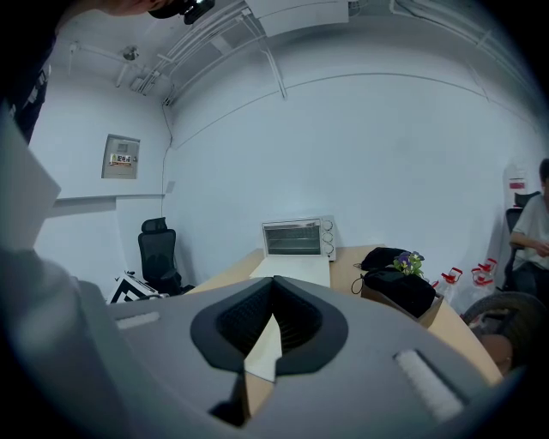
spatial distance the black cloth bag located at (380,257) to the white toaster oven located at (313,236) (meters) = 0.37
